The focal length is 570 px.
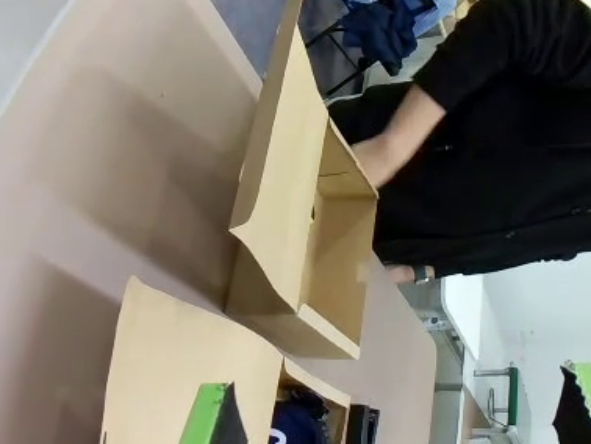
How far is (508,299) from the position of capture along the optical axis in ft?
13.41

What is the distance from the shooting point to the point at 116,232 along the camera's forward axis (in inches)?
18.16

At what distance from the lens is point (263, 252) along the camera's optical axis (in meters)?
0.45

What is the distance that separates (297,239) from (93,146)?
0.22 meters

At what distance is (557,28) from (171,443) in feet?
2.59

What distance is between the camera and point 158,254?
50.7cm

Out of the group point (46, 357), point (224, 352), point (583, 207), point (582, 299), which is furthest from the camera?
point (582, 299)

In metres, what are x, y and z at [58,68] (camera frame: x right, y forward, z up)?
(-0.188, 0.409, 0.120)

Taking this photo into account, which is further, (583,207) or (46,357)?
(583,207)

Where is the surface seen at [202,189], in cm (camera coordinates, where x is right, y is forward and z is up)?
(-9.5, 57.0, 3.3)

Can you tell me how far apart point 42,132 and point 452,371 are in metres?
1.92

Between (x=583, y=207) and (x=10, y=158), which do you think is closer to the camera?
(x=10, y=158)

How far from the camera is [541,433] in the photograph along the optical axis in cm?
355.9

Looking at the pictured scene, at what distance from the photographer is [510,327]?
421.7 cm

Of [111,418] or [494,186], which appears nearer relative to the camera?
[111,418]

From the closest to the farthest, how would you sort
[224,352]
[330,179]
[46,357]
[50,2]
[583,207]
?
1. [46,357]
2. [224,352]
3. [330,179]
4. [583,207]
5. [50,2]

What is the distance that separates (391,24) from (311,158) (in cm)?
219.1

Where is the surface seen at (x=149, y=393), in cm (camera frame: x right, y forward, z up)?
(-10.2, 36.6, -11.4)

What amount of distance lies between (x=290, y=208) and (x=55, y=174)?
21.0 cm

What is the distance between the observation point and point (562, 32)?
0.78 metres

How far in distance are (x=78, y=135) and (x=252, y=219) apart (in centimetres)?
15.8

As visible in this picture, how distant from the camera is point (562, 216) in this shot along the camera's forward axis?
35.33 inches

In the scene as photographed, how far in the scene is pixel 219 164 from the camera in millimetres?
597
